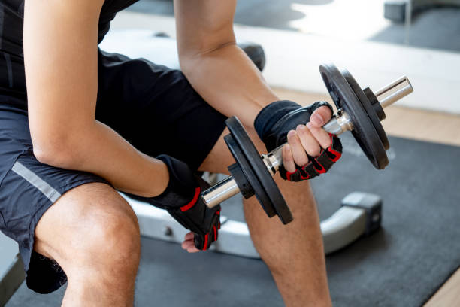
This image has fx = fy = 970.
**What distance separates the chrome dumbbell bar near (329, 127) from the camera?
A: 95cm
B: 244cm
C: 153cm**
C: 153cm

**what depth is the weightlifting glove near (188, 202) at
A: 164cm
B: 329cm**
A: 164cm

**How far away from the viewer does the dumbbell near (346, 120) sit?
A: 150cm
B: 320cm
C: 683cm
D: 70cm**
A: 150cm

**camera to the black weight plate near (259, 169) distance pls
A: 143cm
B: 225cm**
A: 143cm

**What's the z-distance of the surface at (78, 26) from the camera?
A: 39cm
B: 93cm
C: 60cm
D: 144cm**
D: 144cm

**Please tell me the depth of the surface at (116, 146) as seen from the camera.
A: 153cm
B: 83cm
C: 25cm
D: 46cm**
A: 153cm

**Work out how far the dumbbell near (346, 120) is from the black weight plate near (259, 169).
A: 17cm
B: 29cm**
A: 17cm

